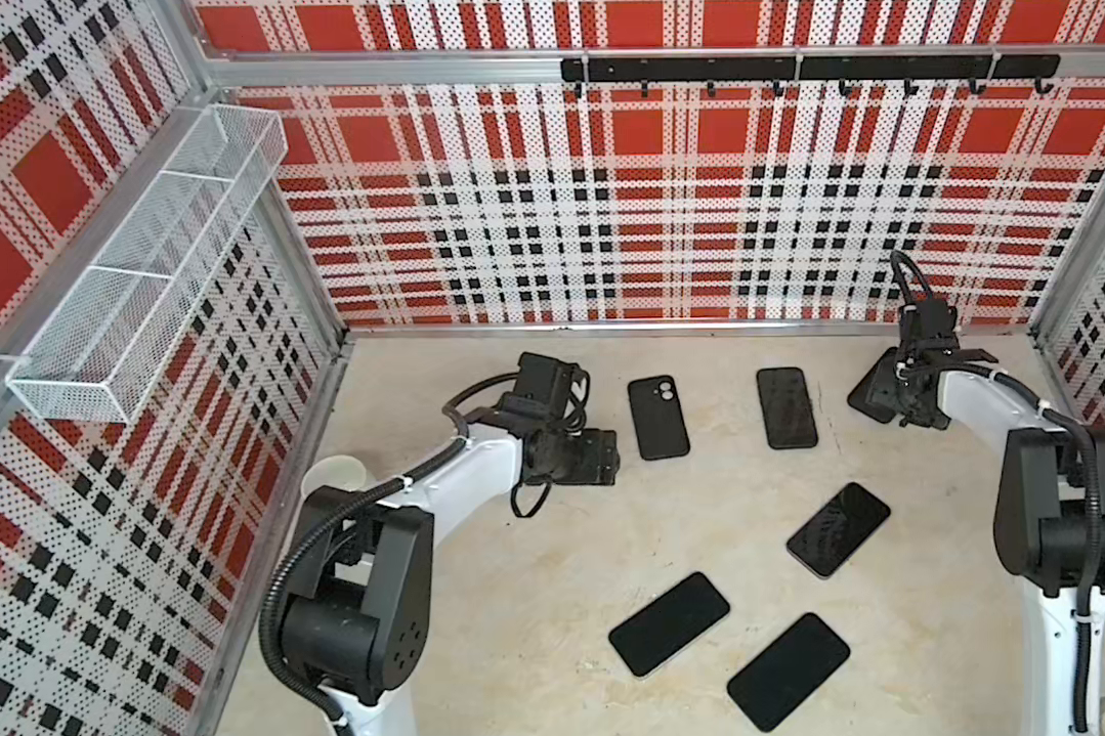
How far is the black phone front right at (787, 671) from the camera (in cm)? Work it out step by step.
Real span ≈ 14.2 cm
Opposite edges: (745, 713), (829, 629)
Span in pixels = √((829 - 745)² + (713 - 629)²) = 119 px
Focal length ≈ 750 px
Depth = focal length · real span / span in pixels = 750 · 14.2 / 119 = 89.5 cm
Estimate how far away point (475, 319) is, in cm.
127.6
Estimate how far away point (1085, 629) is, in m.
0.622
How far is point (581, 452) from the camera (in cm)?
88.1
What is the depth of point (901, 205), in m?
1.116
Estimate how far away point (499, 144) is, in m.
1.020
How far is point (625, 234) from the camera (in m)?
1.152
